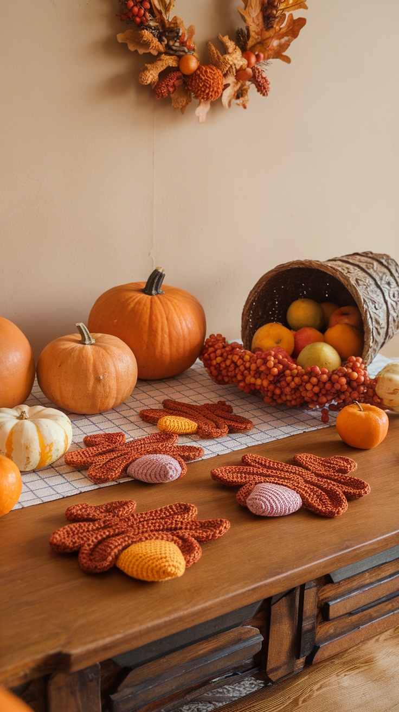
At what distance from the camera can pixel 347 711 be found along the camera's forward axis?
75 centimetres

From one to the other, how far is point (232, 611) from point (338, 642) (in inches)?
8.4

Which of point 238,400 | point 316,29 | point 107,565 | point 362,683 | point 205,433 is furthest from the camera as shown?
point 316,29

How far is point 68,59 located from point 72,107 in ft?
0.28

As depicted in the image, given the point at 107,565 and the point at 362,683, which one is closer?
the point at 107,565

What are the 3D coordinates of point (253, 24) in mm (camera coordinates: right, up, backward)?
(113, 695, -1269)

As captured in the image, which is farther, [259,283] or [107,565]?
[259,283]

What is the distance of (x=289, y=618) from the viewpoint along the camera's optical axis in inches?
29.1

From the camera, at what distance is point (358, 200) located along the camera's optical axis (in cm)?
168

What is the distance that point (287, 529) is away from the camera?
758mm

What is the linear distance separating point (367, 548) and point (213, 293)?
34.5 inches

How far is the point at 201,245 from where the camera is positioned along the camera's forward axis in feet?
4.73

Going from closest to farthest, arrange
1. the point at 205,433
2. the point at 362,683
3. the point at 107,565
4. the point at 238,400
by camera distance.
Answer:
1. the point at 107,565
2. the point at 362,683
3. the point at 205,433
4. the point at 238,400

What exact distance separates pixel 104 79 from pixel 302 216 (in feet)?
2.06

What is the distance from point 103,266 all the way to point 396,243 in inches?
37.5

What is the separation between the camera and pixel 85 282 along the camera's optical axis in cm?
131

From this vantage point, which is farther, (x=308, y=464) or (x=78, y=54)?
(x=78, y=54)

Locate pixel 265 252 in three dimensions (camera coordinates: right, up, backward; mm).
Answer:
(170, 267, -1556)

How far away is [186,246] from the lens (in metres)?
1.42

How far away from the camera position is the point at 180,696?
2.23ft

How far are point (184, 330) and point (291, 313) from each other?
257 millimetres

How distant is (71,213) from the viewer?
124 centimetres

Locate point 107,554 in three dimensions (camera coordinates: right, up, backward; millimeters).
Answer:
(-100, -216, -659)
